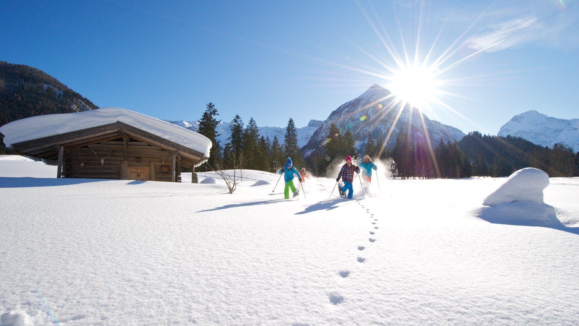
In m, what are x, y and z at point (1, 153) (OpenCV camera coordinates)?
(-47.41, -1.56, 39.31)

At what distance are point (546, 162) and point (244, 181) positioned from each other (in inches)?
3156

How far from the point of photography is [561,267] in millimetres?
2172

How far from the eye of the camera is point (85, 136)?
418 inches

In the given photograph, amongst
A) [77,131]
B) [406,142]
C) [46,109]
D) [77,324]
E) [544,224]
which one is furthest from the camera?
[46,109]

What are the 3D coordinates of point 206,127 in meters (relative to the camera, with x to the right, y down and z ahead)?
(-12.89, -5.52, 36.97)

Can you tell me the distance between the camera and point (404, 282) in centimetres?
182

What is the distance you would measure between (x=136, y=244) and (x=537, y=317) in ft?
10.8

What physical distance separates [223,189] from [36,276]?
28.8 ft

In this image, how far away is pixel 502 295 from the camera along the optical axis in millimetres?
1630

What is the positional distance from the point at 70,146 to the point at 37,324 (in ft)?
46.7

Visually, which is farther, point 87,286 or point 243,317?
point 87,286

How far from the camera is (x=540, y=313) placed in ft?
4.68

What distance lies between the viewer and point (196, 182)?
16281 millimetres

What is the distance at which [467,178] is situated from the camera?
124 ft

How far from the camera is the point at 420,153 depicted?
60.9m

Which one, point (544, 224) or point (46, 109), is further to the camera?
point (46, 109)

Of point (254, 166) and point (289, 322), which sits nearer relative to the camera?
point (289, 322)

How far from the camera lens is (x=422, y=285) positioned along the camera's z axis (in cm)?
177

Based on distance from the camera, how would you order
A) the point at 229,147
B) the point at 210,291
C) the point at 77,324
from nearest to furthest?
the point at 77,324
the point at 210,291
the point at 229,147

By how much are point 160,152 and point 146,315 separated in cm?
1382

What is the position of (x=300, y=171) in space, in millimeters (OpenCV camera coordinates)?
(549, 417, 11617)

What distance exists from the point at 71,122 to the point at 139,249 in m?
11.4
